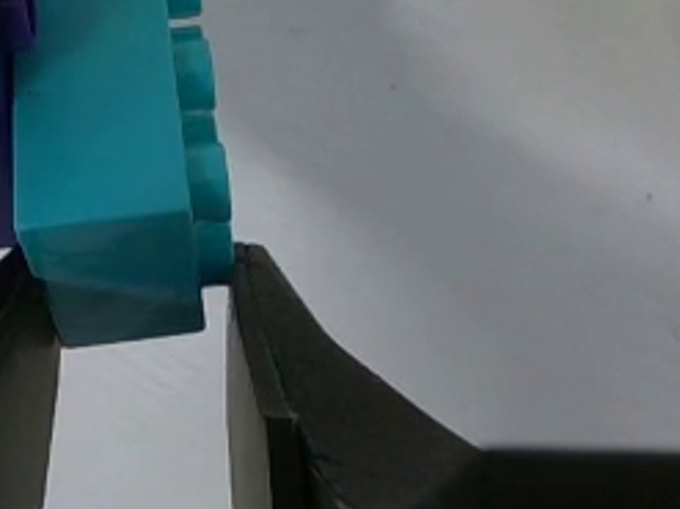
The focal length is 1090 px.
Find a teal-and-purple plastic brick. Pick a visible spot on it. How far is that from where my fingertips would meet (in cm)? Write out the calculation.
Where the fingertips would meet: pixel (141, 266), depth ≈ 14.9 cm
Teal-and-purple plastic brick: pixel (119, 160), depth ≈ 11.9 cm
Forward = object depth − fingertip depth = 11.9 − 14.9 = -3.0 cm
Right of the fingertips ≈ -0.1 cm
Down from the fingertips ≈ -1.5 cm
Total distance = √(forward² + right² + down²) = √((-3.0)² + (-0.1)² + (-1.5)²) = 3.4 cm
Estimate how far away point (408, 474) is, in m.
0.072
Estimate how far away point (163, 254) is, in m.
0.121
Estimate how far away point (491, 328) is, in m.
0.243
